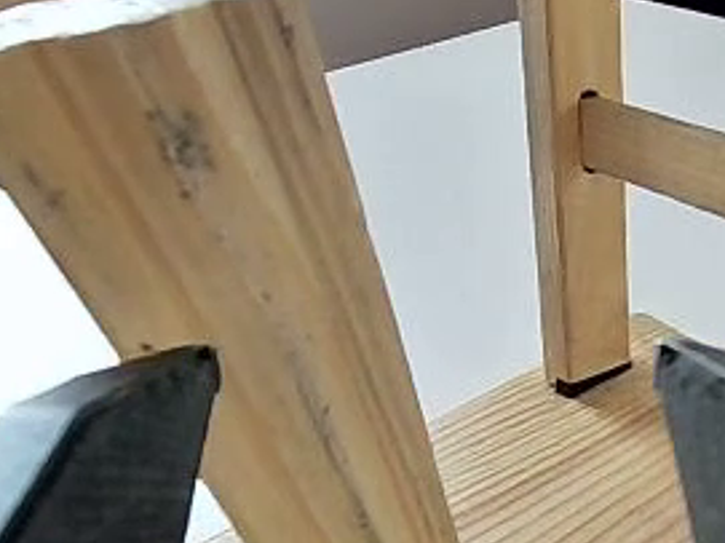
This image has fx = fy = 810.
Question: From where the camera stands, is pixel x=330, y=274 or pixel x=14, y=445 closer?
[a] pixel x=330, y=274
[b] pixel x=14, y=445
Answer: b

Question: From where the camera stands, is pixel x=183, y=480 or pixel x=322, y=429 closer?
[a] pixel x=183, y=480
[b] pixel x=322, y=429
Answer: a

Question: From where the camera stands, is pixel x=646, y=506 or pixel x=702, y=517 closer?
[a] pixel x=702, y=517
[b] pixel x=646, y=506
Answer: a

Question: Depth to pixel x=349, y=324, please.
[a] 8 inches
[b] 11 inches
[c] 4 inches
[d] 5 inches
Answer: d

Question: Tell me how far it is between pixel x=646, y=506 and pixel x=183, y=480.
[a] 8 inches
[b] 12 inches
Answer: a

